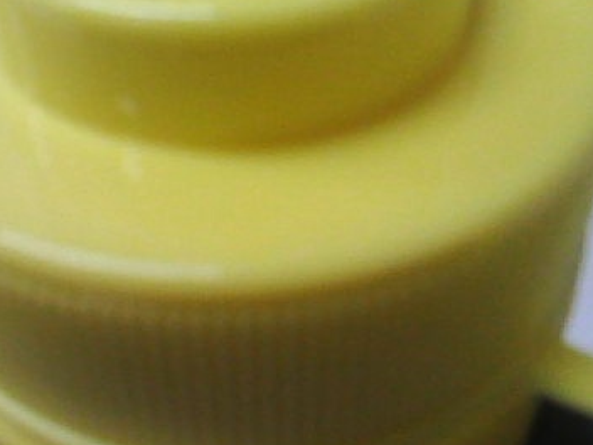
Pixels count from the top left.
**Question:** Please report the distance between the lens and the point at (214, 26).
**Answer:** approx. 4.8 centimetres

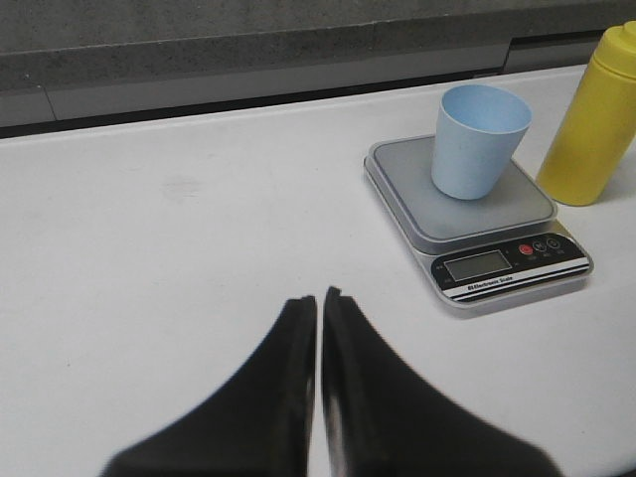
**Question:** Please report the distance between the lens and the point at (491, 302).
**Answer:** approx. 41.0 centimetres

